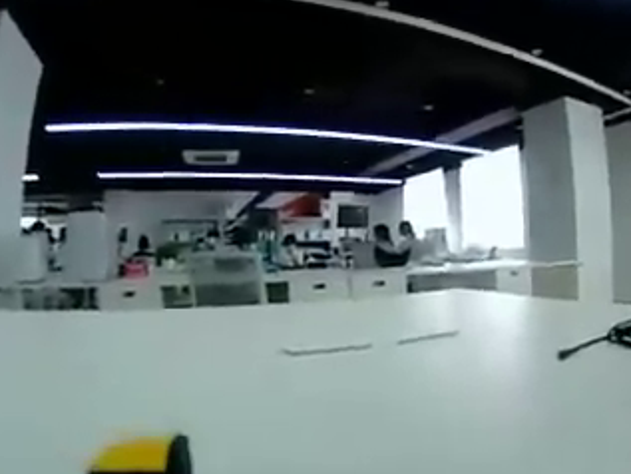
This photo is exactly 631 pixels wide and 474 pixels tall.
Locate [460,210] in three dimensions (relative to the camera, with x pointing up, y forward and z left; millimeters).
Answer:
(402, 5882, -2115)

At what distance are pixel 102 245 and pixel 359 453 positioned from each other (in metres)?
2.44

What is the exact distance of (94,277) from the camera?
2297mm

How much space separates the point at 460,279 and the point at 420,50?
2.15m

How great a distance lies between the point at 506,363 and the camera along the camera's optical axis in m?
0.46

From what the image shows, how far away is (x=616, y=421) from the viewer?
0.25 m

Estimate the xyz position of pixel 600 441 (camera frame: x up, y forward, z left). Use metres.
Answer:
(-0.151, 0.224, -0.195)

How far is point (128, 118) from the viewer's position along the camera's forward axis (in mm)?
4767

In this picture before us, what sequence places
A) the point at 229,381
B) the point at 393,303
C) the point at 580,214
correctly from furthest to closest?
the point at 580,214 > the point at 393,303 > the point at 229,381

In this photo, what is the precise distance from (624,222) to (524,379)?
5.48 metres

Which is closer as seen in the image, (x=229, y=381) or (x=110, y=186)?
(x=229, y=381)

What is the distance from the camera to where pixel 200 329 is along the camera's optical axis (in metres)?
0.82

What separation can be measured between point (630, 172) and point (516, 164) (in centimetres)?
167.6

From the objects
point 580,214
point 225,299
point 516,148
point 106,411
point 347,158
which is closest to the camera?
point 106,411

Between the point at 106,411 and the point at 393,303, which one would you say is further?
the point at 393,303

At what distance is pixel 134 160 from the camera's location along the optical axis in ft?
19.85

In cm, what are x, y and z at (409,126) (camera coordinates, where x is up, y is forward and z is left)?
(150.1, 544.5, -122.2)

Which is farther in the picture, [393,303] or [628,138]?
[628,138]

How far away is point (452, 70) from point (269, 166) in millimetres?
3360

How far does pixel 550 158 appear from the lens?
13.731 feet

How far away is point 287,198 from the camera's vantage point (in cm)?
666.4

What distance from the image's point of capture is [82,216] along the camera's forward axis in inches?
90.83

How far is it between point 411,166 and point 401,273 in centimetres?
367.1
